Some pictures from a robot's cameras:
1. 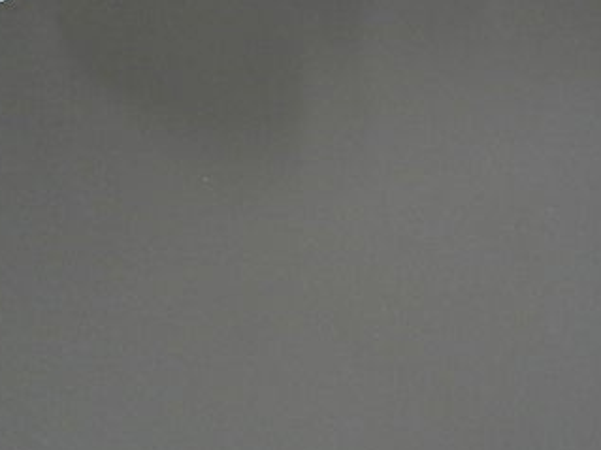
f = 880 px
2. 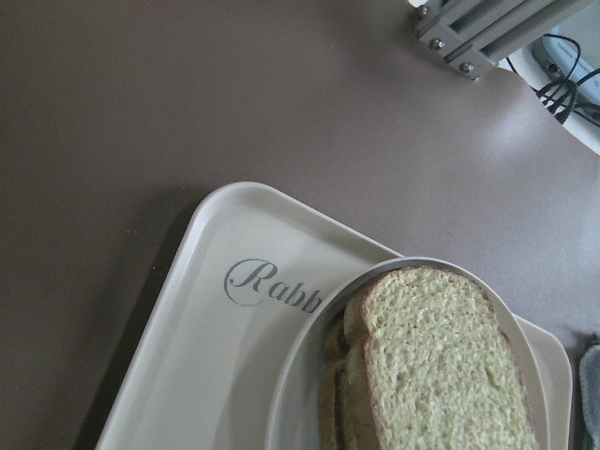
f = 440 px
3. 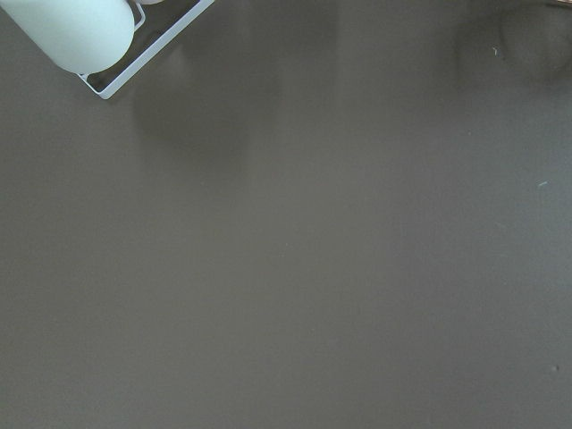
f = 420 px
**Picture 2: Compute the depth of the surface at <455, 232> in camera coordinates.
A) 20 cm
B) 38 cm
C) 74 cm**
B) 38 cm

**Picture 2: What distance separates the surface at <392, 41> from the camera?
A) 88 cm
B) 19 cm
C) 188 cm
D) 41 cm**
D) 41 cm

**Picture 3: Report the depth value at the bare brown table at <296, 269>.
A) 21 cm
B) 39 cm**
B) 39 cm

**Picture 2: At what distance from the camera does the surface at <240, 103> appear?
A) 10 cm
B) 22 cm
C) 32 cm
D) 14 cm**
C) 32 cm

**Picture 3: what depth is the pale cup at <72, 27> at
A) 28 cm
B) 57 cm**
A) 28 cm

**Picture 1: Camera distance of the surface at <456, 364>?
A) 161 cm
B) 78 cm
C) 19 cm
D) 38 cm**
D) 38 cm

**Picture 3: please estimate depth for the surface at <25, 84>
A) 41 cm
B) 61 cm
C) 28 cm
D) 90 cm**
A) 41 cm

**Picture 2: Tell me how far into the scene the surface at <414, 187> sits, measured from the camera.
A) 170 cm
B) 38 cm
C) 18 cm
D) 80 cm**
B) 38 cm

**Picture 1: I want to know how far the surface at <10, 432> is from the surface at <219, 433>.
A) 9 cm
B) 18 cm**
A) 9 cm

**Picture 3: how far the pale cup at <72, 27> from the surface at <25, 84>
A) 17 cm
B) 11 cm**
A) 17 cm

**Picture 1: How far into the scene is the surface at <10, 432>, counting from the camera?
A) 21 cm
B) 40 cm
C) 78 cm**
B) 40 cm

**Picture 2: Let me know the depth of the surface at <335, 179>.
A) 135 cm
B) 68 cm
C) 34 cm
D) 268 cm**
C) 34 cm

